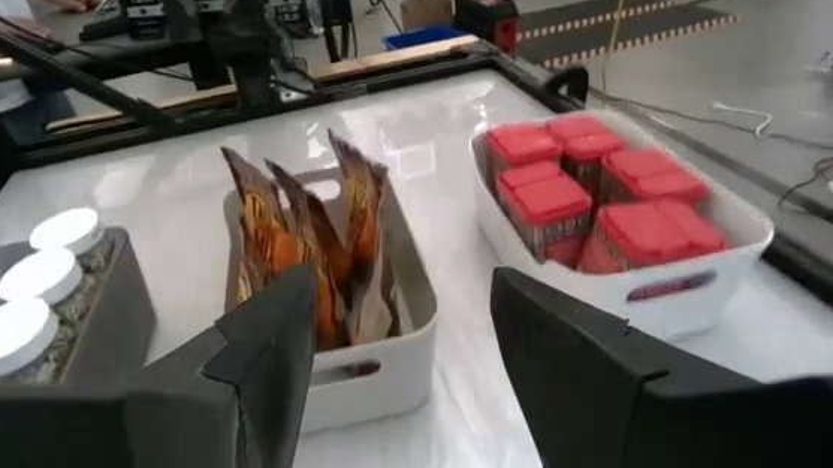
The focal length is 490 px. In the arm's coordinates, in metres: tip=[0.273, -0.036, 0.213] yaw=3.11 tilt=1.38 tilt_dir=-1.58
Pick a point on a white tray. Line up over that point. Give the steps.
White tray: at (714, 289)
Spot straight below the gripper: below the picture
Gap right in the picture ≈ 0.196 m
Gap up in the picture ≈ 0.150 m
Picture right, in the arm's axes = (cos(yaw), sin(yaw)) = (cos(3.11), sin(3.11)) = (-1.000, 0.032)
Picture up, in the arm's axes = (-sin(yaw), cos(yaw)) = (-0.032, -1.000)
Move = gap right × picture right + gap up × picture up = 0.196 × (-1.000, 0.032) + 0.150 × (-0.032, -1.000) = (-0.201, -0.144) m
Target = tip + move = (0.273, -0.036) + (-0.201, -0.144) = (0.072, -0.180) m
Length of the move = √((-0.201)² + (-0.144)²) = 0.247 m
Lined up before moving (within 0.02 m)? 0.247 ≥ 0.02, so no
